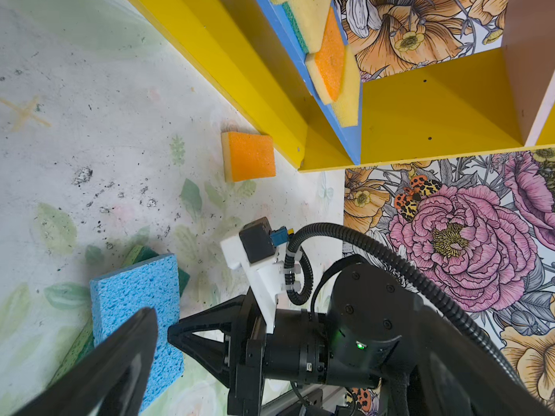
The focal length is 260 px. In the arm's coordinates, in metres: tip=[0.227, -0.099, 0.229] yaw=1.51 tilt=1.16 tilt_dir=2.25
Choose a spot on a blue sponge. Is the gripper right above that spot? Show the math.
Blue sponge: pixel (144, 285)
Spot straight below the gripper: (36, 275)
Gap right in the picture ≈ 0.068 m
Gap up in the picture ≈ -0.015 m
Picture right, in the arm's axes = (cos(yaw), sin(yaw)) = (cos(1.51), sin(1.51)) = (0.061, 0.998)
Picture up, in the arm's axes = (-sin(yaw), cos(yaw)) = (-0.998, 0.061)
Move = gap right * picture right + gap up * picture up = 0.068 * (0.061, 0.998) + (-0.015) * (-0.998, 0.061) = (0.019, 0.067) m
Goal = tip + move = (0.227, -0.099) + (0.019, 0.067) = (0.246, -0.032) m
Length of the move = sqrt(0.019^2 + 0.067^2) = 0.070 m
Lined up (within 0.02 m)? 0.070 >= 0.02, so no
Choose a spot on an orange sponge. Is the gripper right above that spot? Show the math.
Orange sponge: pixel (247, 148)
Spot straight below the gripper: (36, 275)
Gap right in the picture ≈ 0.228 m
Gap up in the picture ≈ 0.150 m
Picture right, in the arm's axes = (cos(yaw), sin(yaw)) = (cos(1.51), sin(1.51)) = (0.061, 0.998)
Picture up, in the arm's axes = (-sin(yaw), cos(yaw)) = (-0.998, 0.061)
Move = gap right * picture right + gap up * picture up = 0.228 * (0.061, 0.998) + 0.150 * (-0.998, 0.061) = (-0.136, 0.237) m
Goal = tip + move = (0.227, -0.099) + (-0.136, 0.237) = (0.091, 0.138) m
Length of the move = sqrt((-0.136)^2 + 0.237^2) = 0.273 m
Lined up (within 0.02 m)? 0.273 >= 0.02, so no
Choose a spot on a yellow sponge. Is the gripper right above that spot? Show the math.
Yellow sponge: pixel (346, 103)
Spot straight below the gripper: (36, 275)
Gap right in the picture ≈ 0.277 m
Gap up in the picture ≈ 0.206 m
Picture right, in the arm's axes = (cos(yaw), sin(yaw)) = (cos(1.51), sin(1.51)) = (0.061, 0.998)
Picture up, in the arm's axes = (-sin(yaw), cos(yaw)) = (-0.998, 0.061)
Move = gap right * picture right + gap up * picture up = 0.277 * (0.061, 0.998) + 0.206 * (-0.998, 0.061) = (-0.189, 0.289) m
Goal = tip + move = (0.227, -0.099) + (-0.189, 0.289) = (0.038, 0.190) m
Length of the move = sqrt((-0.189)^2 + 0.289^2) = 0.345 m
Lined up (within 0.02 m)? 0.345 >= 0.02, so no
